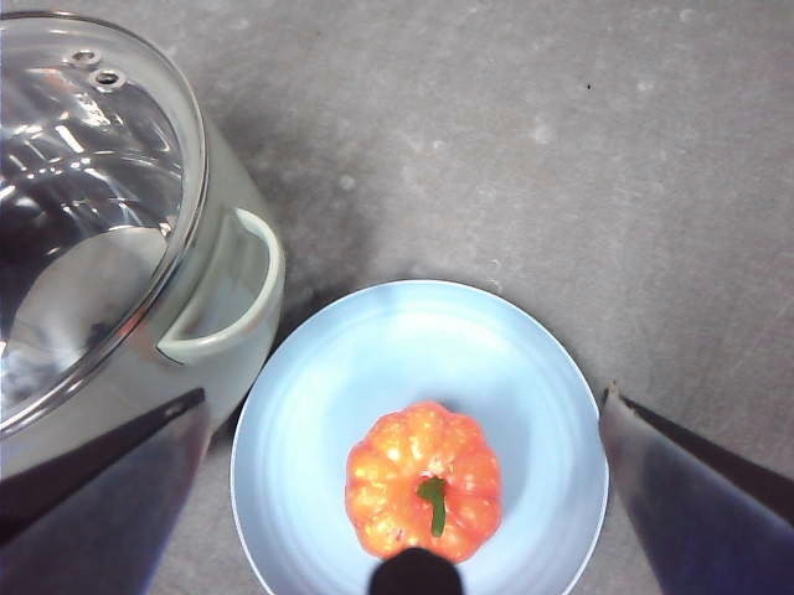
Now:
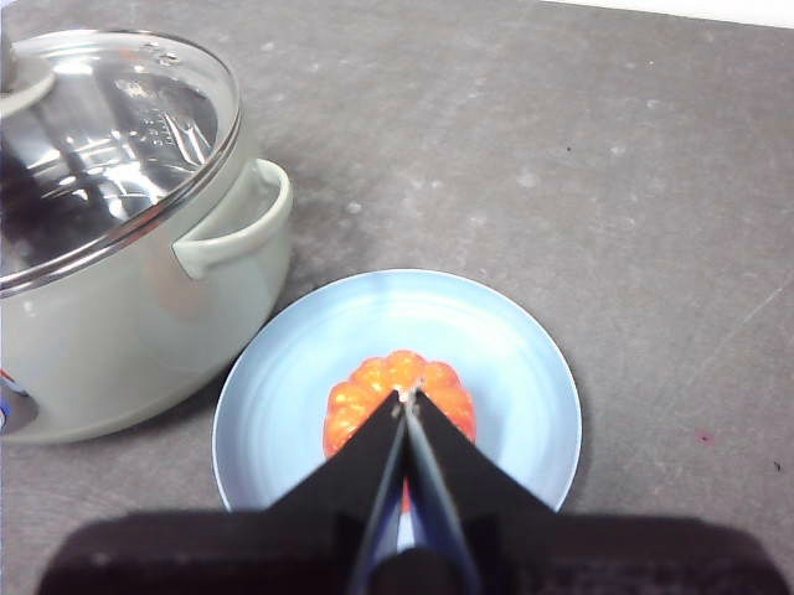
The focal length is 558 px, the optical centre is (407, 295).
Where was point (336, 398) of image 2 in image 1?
[355, 472]
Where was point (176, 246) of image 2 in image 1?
[163, 346]
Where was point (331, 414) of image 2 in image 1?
[352, 491]
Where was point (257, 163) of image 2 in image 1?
[237, 214]
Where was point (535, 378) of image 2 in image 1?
[557, 399]
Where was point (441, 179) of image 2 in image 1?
[442, 137]
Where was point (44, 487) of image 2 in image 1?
hidden
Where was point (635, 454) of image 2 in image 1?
hidden
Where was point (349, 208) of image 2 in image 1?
[341, 184]
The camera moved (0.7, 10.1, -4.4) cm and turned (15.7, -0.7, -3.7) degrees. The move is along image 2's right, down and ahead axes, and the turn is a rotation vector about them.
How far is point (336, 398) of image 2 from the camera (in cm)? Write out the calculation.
In image 1: (355, 472)
Lens distortion: small
With the camera's turn undone = (355, 472) rotated by (-15.7, 0.7, 3.7) degrees = (337, 657)
Disparity in y = 657 − 398 = 259 px
Pixels from centre = 657 − 295 = 362 px
Depth = (focal length × move down − pixels from centre × move ahead) ÷ disparity = (558 × 10.1 − 362 × (-4.4)) ÷ 259 = (5635.8 − (-1592.8)) ÷ 259 = 7228.6 ÷ 259 = 27.9 cm
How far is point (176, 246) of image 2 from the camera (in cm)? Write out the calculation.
In image 1: (163, 346)
Lens distortion: small
With the camera's turn undone = (163, 346) rotated by (-15.7, 0.7, 3.7) degrees = (148, 490)
Disparity in y = 490 − 246 = 244 px
Pixels from centre = 490 − 295 = 195 px
Depth = (focal length × move down − pixels from centre × move ahead) ÷ disparity = (558 × 10.1 − 195 × (-4.4)) ÷ 244 = (5635.8 − (-858)) ÷ 244 = 6493.8 ÷ 244 = 26.6 cm
